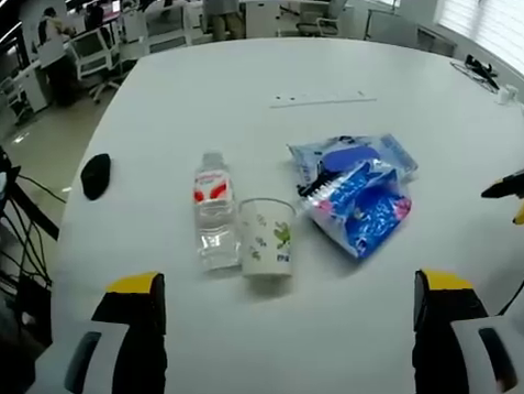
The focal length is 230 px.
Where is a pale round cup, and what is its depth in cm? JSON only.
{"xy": [265, 217], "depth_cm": 24.2}
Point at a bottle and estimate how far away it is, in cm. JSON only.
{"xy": [213, 198], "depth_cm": 26.4}
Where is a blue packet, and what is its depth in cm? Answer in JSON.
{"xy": [360, 207], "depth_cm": 29.1}
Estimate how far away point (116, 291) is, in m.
0.07
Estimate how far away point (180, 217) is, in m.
0.30
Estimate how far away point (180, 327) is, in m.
0.20
